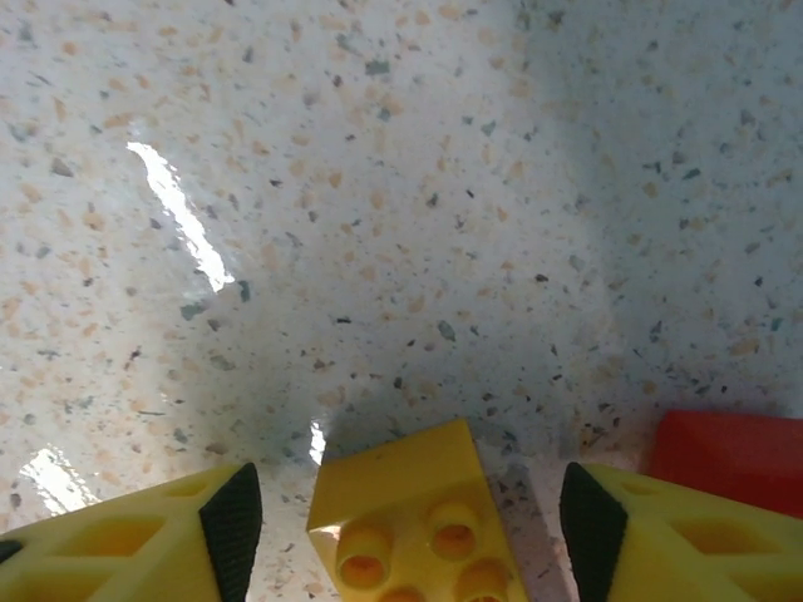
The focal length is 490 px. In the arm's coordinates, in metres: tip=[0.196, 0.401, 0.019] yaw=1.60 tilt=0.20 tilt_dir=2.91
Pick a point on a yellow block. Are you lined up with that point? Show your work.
Yellow block: at (405, 527)
Going straight down, the gripper lands at: (410, 488)
Error right in the picture: about -0.001 m
Error up in the picture: about 0.000 m
Picture right, in the arm's axes = (cos(yaw), sin(yaw)) = (cos(1.60), sin(1.60)) = (-0.029, 1.000)
Picture up, in the arm's axes = (-sin(yaw), cos(yaw)) = (-1.000, -0.029)
Move = error right * picture right + error up * picture up = -0.001 * (-0.029, 1.000) + 0.000 * (-1.000, -0.029) = (0.000, -0.001) m
New position = tip + move = (0.196, 0.401) + (0.000, -0.001) = (0.196, 0.400) m
Distance to move = sqrt(0.000^2 + (-0.001)^2) = 0.001 m
Lined up (within 0.02 m)? 0.001 < 0.02, so yes
